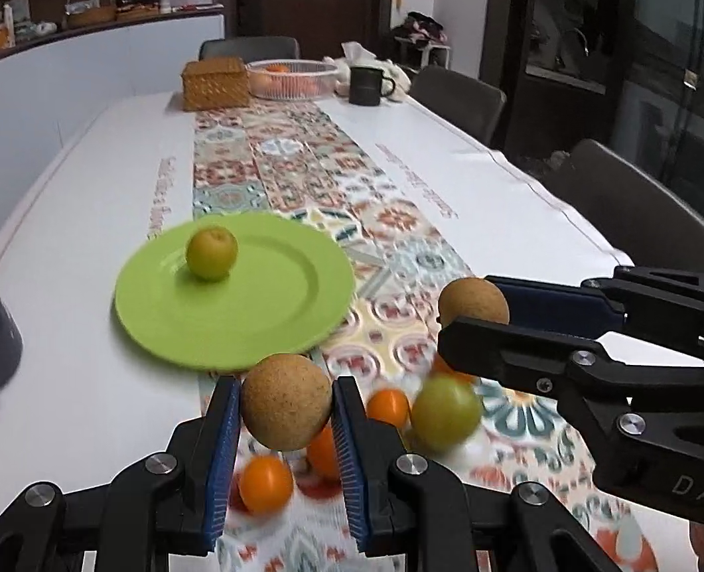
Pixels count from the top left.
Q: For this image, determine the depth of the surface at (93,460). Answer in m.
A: Maybe 0.218 meters.
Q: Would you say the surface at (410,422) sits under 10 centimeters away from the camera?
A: no
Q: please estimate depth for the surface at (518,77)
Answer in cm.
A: Its depth is about 179.1 centimeters.
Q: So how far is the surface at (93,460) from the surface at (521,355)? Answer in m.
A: Just about 0.265 meters.
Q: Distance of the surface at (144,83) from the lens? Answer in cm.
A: The depth is 159.9 centimeters.
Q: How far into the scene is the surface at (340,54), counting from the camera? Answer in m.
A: It's roughly 2.271 meters from the lens.
